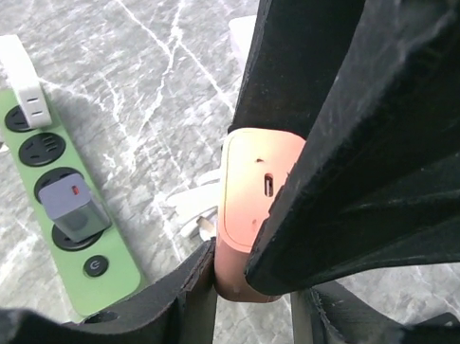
Is the green power strip inside 30 centimeters of the manipulator's finger tips? (Y/N)
Y.
